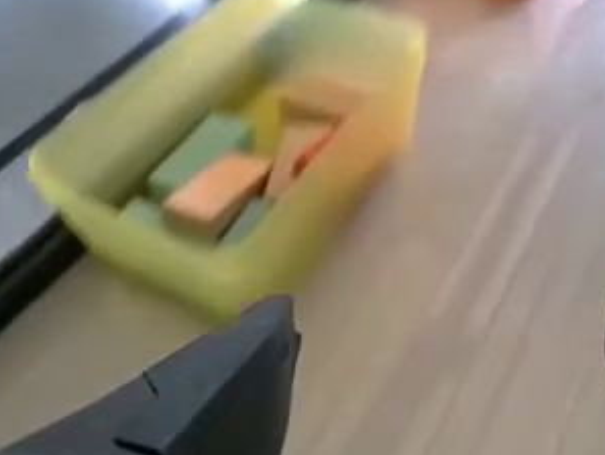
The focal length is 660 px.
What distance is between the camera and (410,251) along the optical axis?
336mm

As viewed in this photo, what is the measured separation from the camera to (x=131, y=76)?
0.353 metres

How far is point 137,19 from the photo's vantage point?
2.207 m

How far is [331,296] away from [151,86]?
0.151 meters

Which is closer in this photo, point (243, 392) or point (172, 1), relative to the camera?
point (243, 392)

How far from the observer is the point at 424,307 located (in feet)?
1.024

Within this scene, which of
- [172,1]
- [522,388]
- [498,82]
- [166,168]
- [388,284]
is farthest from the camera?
[172,1]

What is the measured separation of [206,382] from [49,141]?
27.4 cm

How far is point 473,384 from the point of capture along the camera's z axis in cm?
28.3

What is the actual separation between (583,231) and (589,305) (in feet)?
0.151

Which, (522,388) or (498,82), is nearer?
(522,388)

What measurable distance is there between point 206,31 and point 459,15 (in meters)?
0.197

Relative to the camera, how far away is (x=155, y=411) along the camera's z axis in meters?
0.071

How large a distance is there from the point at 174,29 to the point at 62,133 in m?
1.926

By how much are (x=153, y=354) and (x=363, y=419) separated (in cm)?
10.5

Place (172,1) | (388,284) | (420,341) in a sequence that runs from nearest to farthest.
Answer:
(420,341) → (388,284) → (172,1)

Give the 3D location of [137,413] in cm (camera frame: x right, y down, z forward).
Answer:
(-1.7, 1.9, 7.0)

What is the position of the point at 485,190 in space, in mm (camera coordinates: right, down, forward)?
(102, -20, 356)

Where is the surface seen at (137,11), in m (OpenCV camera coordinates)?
(-0.540, -0.717, 2.248)

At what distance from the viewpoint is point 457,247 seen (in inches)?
13.11

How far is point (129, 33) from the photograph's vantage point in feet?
7.067

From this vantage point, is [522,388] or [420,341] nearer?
[522,388]

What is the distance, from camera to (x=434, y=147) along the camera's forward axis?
1.260ft
